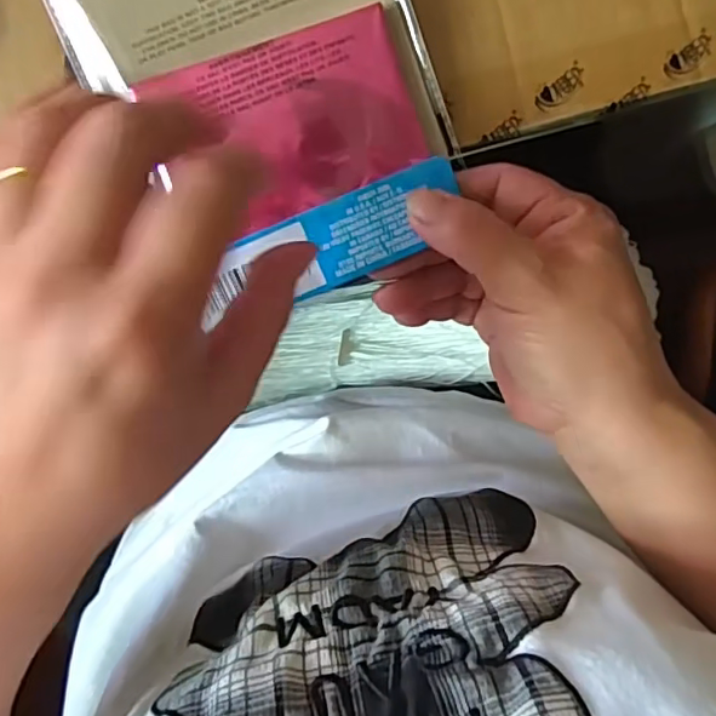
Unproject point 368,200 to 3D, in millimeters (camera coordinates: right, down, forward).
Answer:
(4, -60, 252)

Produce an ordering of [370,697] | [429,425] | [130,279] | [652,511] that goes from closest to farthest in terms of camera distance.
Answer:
[130,279] < [370,697] < [652,511] < [429,425]

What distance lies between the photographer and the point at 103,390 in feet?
0.529

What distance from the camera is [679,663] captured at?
0.572ft

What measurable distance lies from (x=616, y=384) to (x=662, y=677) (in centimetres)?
9.1

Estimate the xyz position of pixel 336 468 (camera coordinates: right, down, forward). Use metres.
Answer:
(-0.010, 0.054, 0.341)

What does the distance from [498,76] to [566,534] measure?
0.183 metres

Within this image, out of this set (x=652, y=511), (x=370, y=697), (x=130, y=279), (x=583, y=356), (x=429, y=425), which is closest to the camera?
(x=130, y=279)

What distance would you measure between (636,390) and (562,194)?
0.077m

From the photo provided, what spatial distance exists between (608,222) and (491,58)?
7.8cm

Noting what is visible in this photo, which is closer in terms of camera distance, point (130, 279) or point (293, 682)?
point (130, 279)

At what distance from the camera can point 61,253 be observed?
0.156 metres

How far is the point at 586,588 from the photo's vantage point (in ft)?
0.711

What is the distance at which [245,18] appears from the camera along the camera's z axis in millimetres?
235

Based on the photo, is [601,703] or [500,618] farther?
[500,618]

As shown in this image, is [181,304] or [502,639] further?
[502,639]

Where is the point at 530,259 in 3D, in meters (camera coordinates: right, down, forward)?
(0.058, -0.033, 0.223)

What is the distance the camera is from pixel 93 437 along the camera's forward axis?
0.549 feet

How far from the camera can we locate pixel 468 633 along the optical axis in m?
0.198

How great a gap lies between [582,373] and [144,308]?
14.3 centimetres

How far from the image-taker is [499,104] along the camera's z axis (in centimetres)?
25.7

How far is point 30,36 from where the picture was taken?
0.812 feet
